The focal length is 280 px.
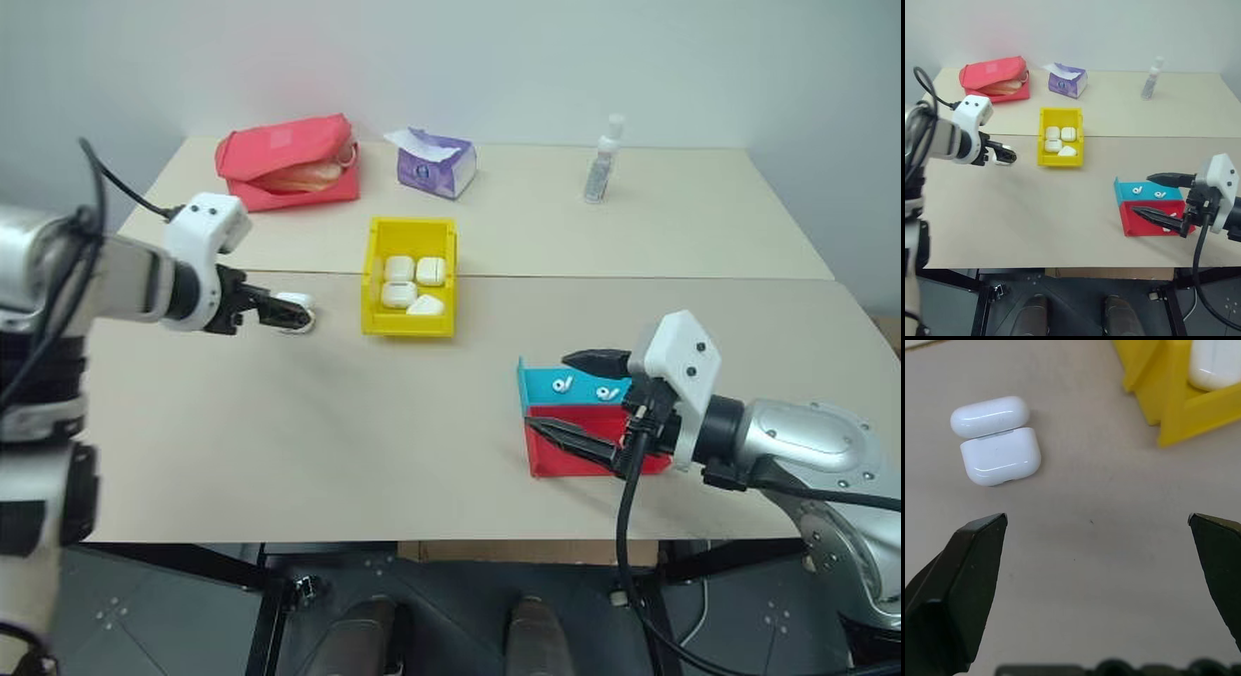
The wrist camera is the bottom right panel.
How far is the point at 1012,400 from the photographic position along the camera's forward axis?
0.568 feet

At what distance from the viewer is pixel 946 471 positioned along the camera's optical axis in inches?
6.70

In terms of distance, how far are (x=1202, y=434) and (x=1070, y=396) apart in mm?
97

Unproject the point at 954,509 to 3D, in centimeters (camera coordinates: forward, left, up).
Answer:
(16.7, 7.2, -0.1)

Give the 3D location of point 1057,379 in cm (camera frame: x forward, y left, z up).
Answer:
(19.2, 1.1, 9.1)

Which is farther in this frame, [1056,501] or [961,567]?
[1056,501]

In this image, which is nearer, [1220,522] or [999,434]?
[1220,522]

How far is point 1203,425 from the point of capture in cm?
18.5

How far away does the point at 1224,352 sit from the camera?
19.0 cm

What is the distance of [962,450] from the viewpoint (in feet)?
0.560

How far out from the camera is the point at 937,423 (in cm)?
17.5

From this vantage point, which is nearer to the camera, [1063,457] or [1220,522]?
[1220,522]

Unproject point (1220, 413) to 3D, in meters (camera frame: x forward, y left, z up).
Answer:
(0.186, -0.100, 0.064)

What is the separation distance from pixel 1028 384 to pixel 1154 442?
3.77 inches

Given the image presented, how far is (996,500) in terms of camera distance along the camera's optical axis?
17.1cm

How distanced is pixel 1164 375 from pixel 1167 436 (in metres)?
0.036

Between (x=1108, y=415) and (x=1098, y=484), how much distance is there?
5.0 centimetres

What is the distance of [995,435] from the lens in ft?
0.573

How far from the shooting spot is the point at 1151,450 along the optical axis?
19.1 cm

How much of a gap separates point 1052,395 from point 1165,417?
0.077 metres

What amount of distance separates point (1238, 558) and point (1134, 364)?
14.7 cm
